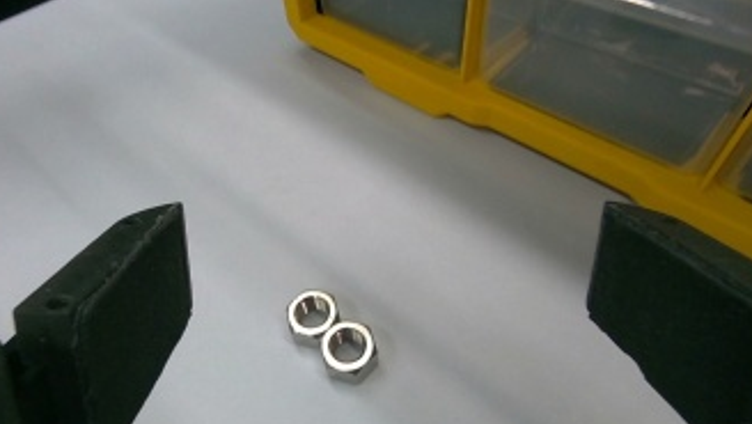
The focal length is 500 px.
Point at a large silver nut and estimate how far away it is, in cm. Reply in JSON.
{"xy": [347, 335], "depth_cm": 20.0}
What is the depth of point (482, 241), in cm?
22.9
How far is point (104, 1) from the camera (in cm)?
42.5
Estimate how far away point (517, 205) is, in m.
0.241
